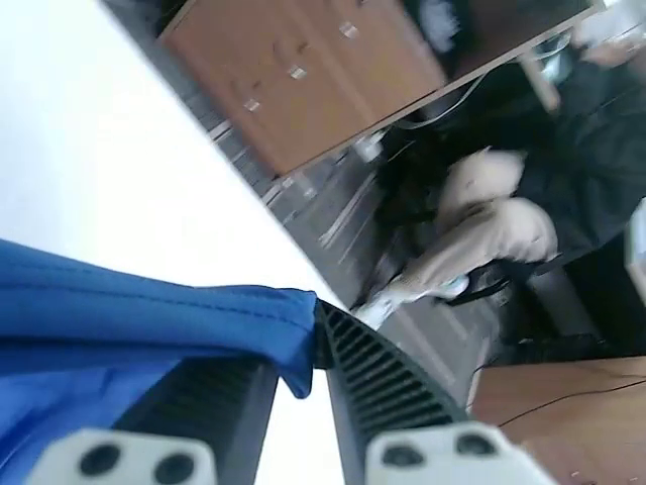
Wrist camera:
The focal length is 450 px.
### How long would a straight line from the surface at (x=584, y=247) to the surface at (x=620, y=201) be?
163 mm

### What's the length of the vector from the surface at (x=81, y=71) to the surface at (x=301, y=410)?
304 mm

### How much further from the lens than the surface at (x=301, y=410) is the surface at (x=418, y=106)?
634 mm

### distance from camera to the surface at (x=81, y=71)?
319 mm

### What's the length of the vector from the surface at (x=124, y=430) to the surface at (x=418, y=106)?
1015 mm

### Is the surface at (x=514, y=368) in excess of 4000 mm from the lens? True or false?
false

